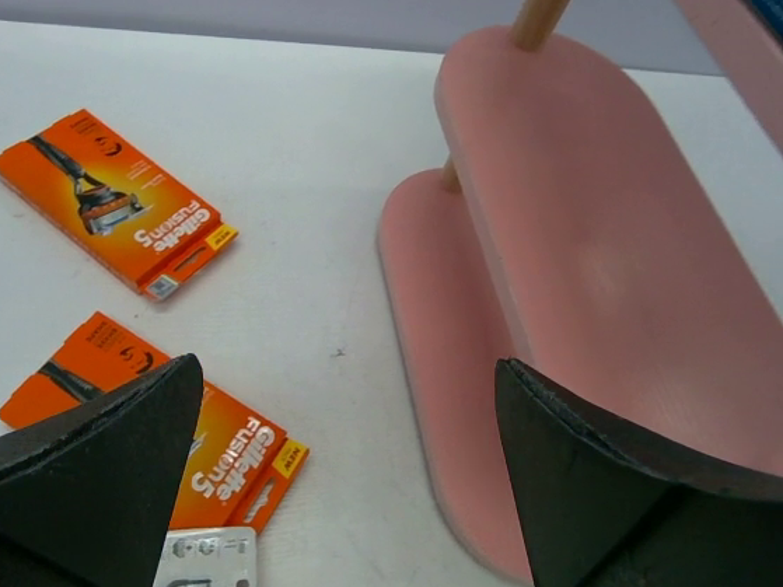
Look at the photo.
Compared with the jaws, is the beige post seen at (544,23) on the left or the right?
right
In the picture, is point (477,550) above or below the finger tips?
below
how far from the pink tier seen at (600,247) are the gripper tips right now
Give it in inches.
9.6 inches
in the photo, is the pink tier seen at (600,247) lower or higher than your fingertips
higher
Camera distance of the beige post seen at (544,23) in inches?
16.0 inches
